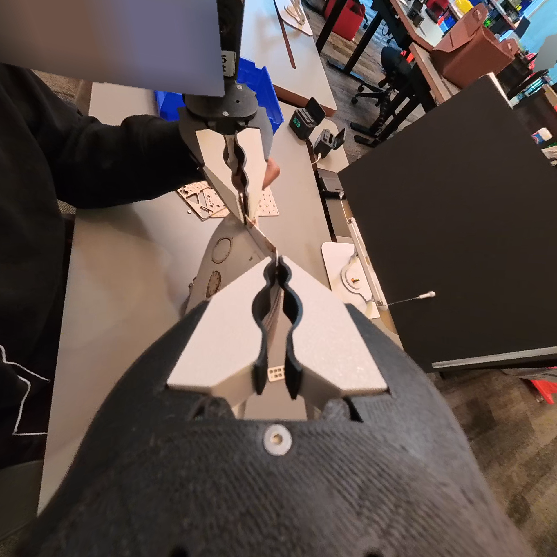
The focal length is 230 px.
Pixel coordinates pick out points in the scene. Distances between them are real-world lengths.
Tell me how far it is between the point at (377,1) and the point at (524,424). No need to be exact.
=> 380 cm
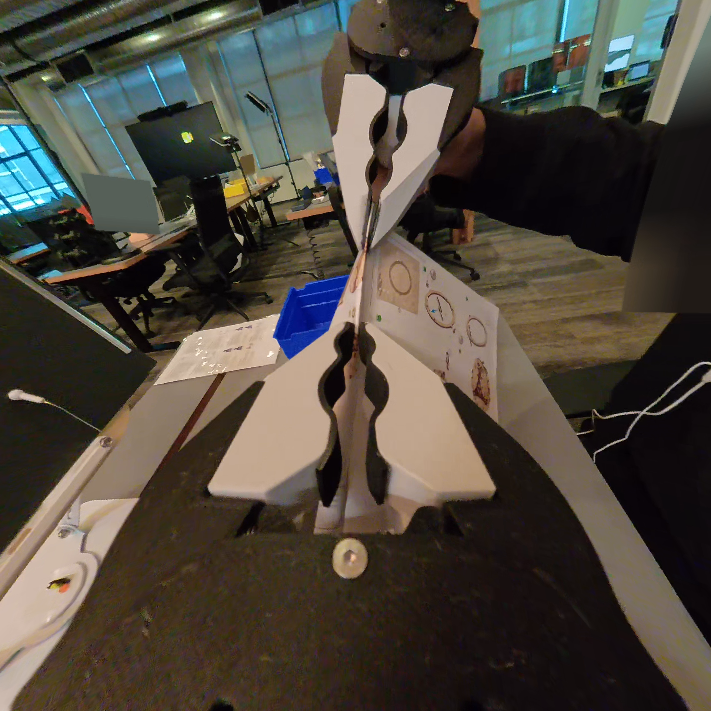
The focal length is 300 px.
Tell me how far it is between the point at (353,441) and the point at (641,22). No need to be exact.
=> 602 cm
